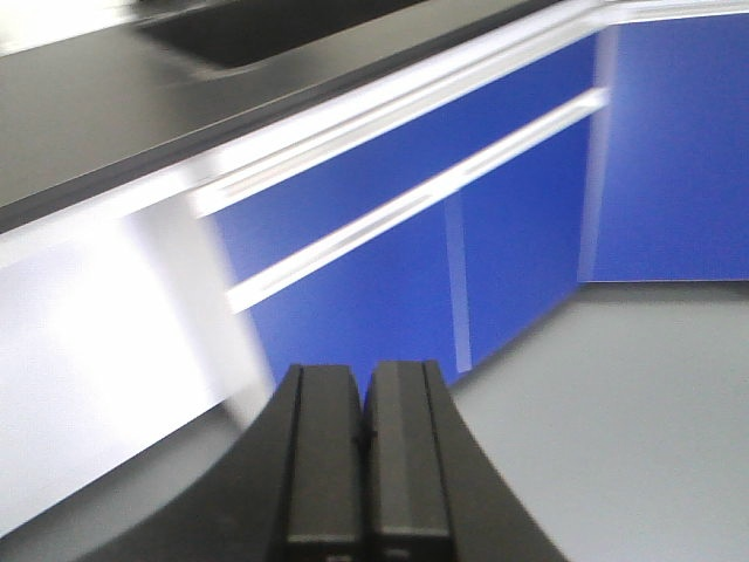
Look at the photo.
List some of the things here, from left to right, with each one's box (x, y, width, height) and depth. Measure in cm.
- blue kitchen cabinet: [214, 36, 382, 244], 68.8 cm
- blue kitchen cabinet: [249, 204, 207, 185], 87.4 cm
- blue kitchen cabinet: [460, 119, 130, 246], 99.2 cm
- blue kitchen cabinet: [582, 14, 167, 267], 107.4 cm

